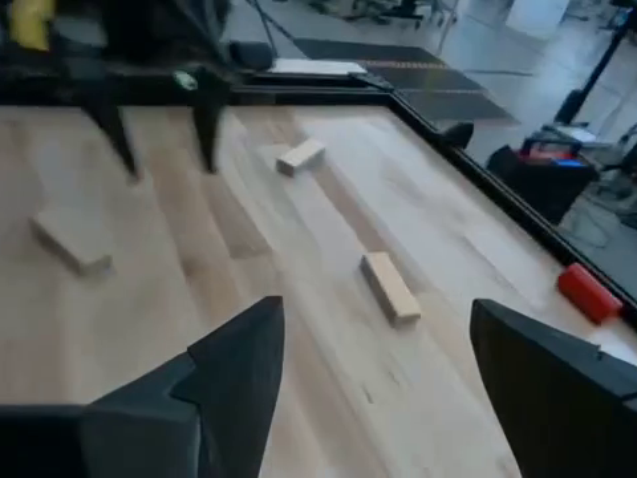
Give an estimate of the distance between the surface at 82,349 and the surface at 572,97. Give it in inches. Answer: 151.7 in.
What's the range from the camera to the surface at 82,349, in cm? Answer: 30.9 cm.
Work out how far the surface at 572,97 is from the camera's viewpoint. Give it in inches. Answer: 128.8 in.
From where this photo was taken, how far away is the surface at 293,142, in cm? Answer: 59.3 cm.
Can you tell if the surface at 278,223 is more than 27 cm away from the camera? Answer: Yes.
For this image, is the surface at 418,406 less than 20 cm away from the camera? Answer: No.
